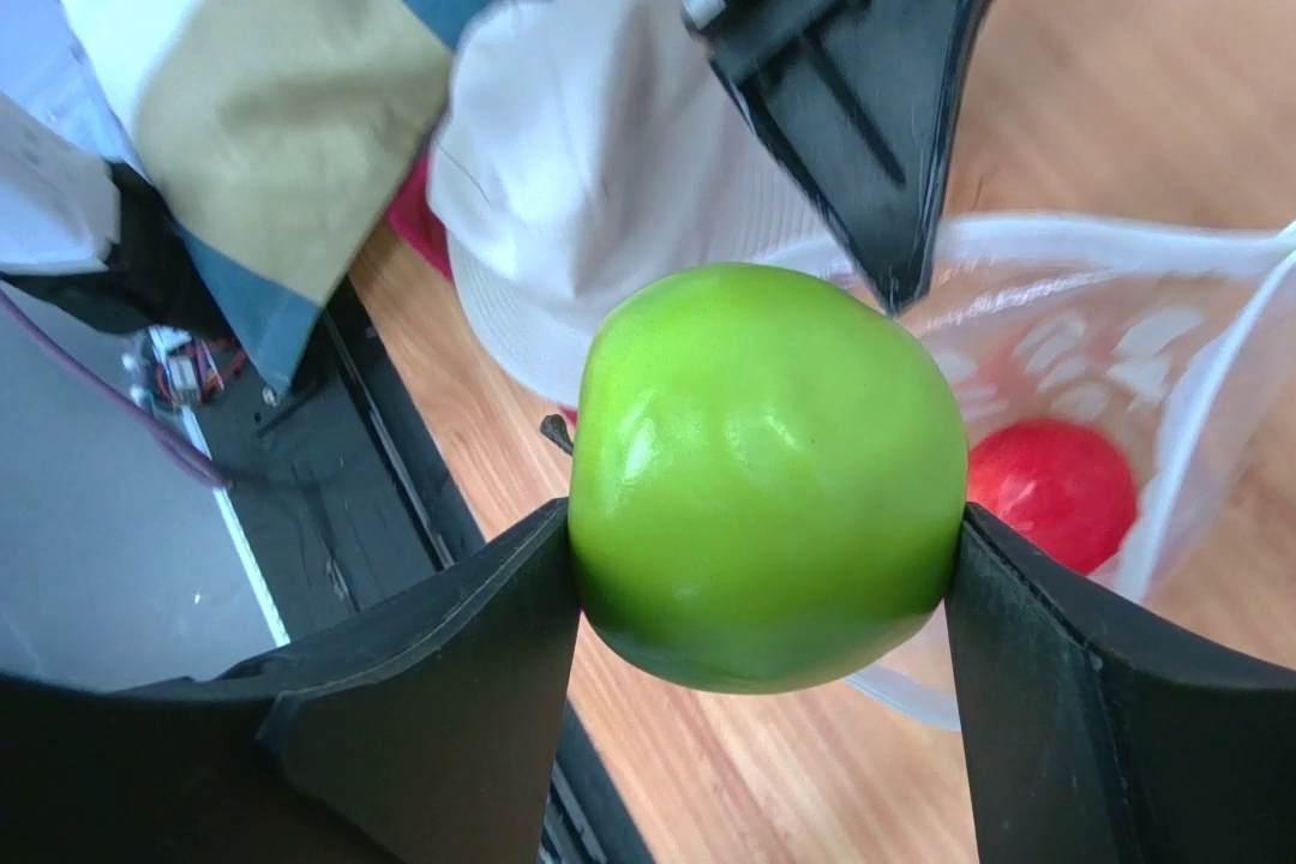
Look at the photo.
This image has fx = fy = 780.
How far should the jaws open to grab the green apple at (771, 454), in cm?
6.3
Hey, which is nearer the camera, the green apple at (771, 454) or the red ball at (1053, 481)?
green apple
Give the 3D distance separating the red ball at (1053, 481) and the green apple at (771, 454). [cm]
26.5
